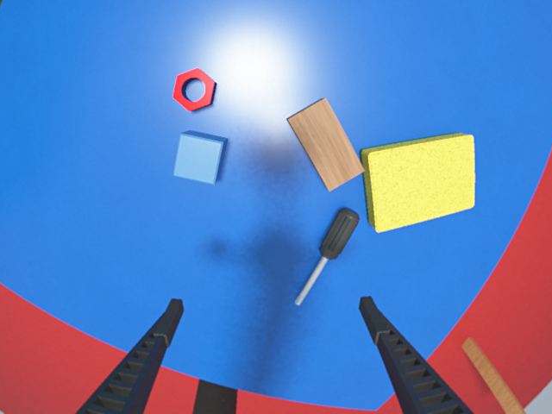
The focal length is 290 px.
Question: How far must I push the gripper forward so the fingertips line up with the block at [199, 156]?
Answer: 10.0 cm

Question: By how much, and which way, is the block at [325, 143] off to the side of the gripper?
Answer: Right by 4.5 cm

Question: Quick sanity check: is the sponge at [417, 179] closer than 40 cm to the end effector tips? Reply YES or NO.
Answer: YES

Question: How far do the fingertips need to slide left or right to match up with the block at [199, 156]?
Answer: Left by 5.5 cm

Question: Teleop check — nudging the hand 9 cm forward, would it still be short of the screwdriver? Reply YES or NO.
Answer: YES

Question: what's the in-plane offset to the nut from the tool tip's line
Answer: Left by 7.3 cm, up by 12.2 cm

